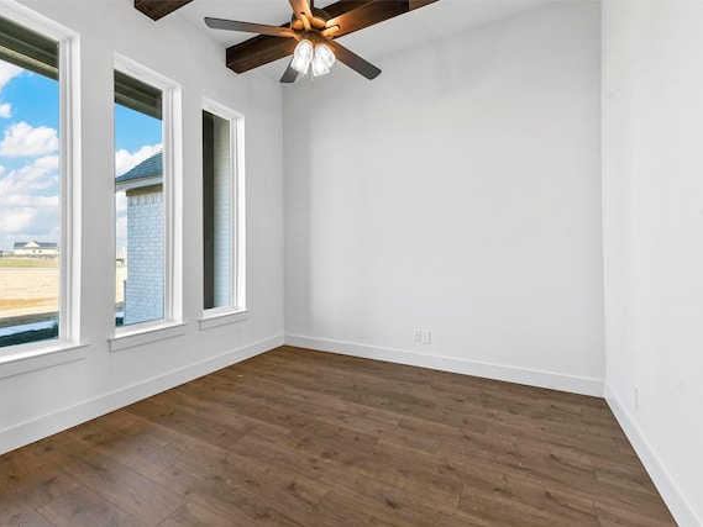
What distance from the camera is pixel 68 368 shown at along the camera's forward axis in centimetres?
214

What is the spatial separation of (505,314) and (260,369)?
2378 millimetres

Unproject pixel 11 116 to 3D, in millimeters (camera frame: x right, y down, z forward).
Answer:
(-2134, -923, 2028)

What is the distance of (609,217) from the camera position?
2.32 m

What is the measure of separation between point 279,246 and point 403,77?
7.59ft

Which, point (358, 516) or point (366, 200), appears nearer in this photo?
point (358, 516)

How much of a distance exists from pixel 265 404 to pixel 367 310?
1474mm

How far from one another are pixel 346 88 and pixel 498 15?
5.13 feet

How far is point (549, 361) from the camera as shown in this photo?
8.87ft

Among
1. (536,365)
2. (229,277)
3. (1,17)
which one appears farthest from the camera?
(229,277)

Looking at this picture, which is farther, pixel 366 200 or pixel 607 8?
pixel 366 200

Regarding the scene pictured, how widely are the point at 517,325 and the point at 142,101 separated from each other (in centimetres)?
375

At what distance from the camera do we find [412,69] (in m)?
3.22

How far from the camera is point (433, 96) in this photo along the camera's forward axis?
3.13m

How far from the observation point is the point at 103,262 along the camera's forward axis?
2329 mm

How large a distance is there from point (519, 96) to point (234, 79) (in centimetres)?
279

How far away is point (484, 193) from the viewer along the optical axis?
2.91 meters

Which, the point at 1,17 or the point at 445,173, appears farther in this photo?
the point at 445,173

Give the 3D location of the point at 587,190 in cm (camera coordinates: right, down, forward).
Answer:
(188, -58, 255)

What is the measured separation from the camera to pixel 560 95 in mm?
2623

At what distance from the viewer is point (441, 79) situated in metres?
3.09

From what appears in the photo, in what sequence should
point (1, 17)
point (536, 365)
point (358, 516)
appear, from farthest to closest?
point (536, 365), point (1, 17), point (358, 516)

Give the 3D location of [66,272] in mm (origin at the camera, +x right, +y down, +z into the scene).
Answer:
(-1971, 60, 2228)
